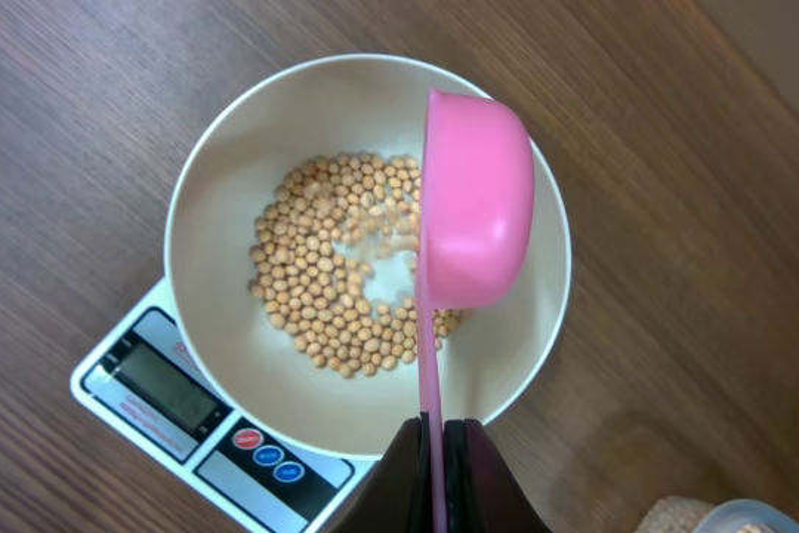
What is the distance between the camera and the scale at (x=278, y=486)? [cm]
about 26.0 cm

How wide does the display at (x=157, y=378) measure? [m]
about 0.021 m

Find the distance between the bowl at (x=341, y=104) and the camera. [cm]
about 22.3 cm

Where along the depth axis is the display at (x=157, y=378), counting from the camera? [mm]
about 248 mm

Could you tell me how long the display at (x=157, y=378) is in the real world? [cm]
about 5.0 cm

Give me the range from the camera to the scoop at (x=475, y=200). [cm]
about 11.8 cm

